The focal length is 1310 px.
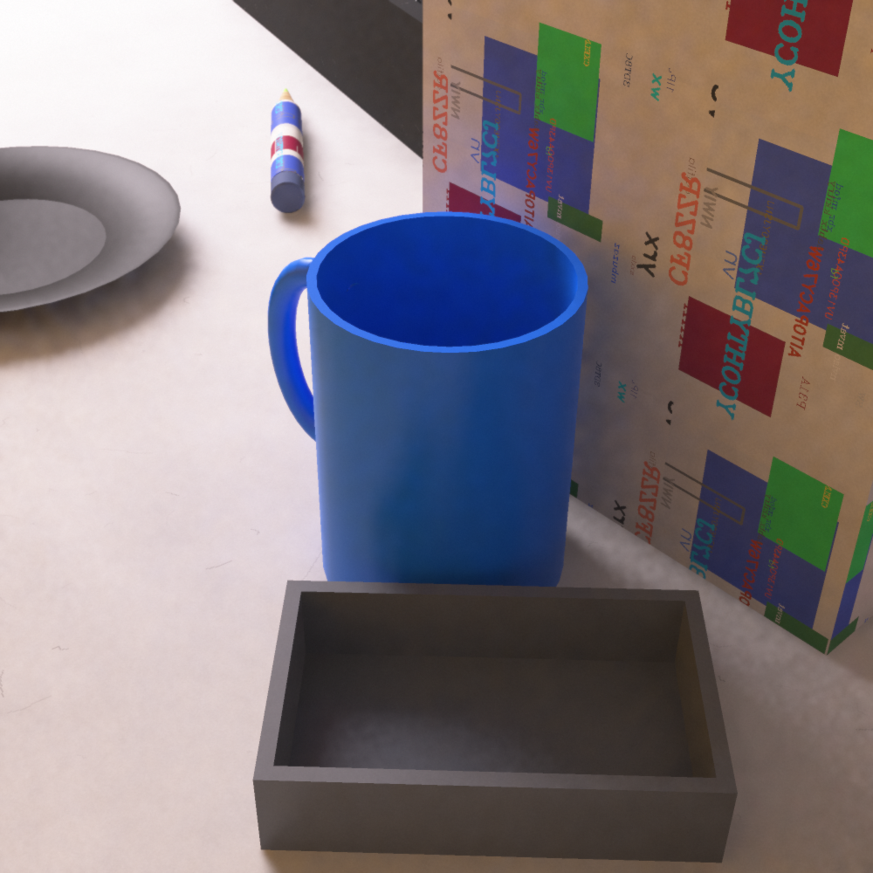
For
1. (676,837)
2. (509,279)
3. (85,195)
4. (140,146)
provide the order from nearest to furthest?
(676,837), (509,279), (85,195), (140,146)

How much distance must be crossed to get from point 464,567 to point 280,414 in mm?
146

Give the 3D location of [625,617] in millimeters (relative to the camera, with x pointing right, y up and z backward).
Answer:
(58, -56, -403)

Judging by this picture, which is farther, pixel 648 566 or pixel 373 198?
pixel 373 198

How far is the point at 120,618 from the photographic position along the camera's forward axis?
0.432 meters

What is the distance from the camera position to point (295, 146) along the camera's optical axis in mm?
692

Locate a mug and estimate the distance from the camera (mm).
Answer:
(437,418), 373 mm

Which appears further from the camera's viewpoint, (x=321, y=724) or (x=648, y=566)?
(x=648, y=566)

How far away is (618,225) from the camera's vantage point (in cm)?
41.1

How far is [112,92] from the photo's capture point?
31.02 inches

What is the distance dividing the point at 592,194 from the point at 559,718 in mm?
162

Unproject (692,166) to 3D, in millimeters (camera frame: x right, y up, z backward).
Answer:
(74, 78, -379)

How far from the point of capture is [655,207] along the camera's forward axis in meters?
0.396

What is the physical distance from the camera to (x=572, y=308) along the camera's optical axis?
379 mm

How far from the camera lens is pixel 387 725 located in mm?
393

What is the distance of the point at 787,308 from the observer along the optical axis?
0.375 meters

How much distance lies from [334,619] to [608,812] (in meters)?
0.106

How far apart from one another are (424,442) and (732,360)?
98 millimetres
